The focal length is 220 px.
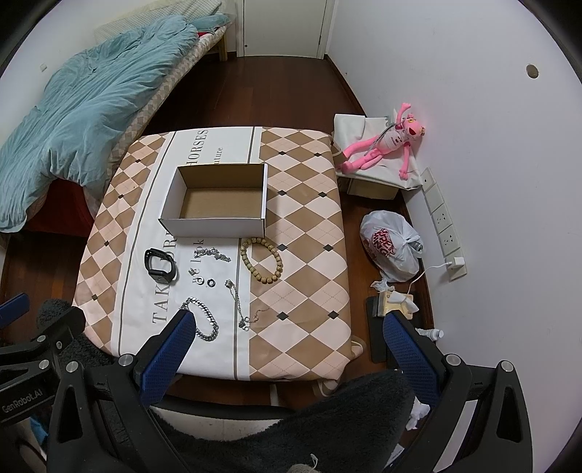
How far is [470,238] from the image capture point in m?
0.55

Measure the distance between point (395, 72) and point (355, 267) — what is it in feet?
3.24

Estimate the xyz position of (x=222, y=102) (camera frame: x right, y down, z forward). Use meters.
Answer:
(-0.470, -1.015, 1.283)

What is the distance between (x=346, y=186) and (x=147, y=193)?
0.74 metres

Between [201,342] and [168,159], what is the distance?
42.7 cm

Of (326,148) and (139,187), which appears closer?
(139,187)

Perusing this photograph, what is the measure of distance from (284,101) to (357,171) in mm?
929

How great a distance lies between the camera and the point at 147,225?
392 millimetres

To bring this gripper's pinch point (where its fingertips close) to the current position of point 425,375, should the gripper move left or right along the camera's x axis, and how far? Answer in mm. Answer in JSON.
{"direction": "right", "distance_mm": 51}

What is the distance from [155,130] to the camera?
1.13 m

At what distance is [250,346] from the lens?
0.33m

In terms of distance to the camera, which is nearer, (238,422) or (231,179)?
(238,422)

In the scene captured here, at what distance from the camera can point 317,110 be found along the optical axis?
4.295ft

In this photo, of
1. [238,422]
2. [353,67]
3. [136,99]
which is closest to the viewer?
[238,422]

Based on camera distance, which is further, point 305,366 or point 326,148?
point 326,148

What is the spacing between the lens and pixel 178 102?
1.27m

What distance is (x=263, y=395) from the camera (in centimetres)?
64.3

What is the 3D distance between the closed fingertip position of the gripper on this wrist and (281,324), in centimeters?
23.3

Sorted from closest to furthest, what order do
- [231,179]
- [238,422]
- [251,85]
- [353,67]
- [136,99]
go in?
1. [238,422]
2. [231,179]
3. [136,99]
4. [353,67]
5. [251,85]

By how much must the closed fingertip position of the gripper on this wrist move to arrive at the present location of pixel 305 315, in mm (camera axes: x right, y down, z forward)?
(24, 74, 225)

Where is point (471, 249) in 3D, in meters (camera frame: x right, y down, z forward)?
(0.578, 0.007, 0.538)

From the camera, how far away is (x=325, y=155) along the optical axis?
500 mm

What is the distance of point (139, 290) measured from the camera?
34.0 centimetres

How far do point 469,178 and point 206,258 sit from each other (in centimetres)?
77.2

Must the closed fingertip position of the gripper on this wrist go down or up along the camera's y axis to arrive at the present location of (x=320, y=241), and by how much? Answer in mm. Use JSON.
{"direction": "up", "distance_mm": 48}

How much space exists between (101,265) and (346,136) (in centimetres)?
101.5

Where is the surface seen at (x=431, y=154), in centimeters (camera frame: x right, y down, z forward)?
(55.0, -36.2, 69.0)
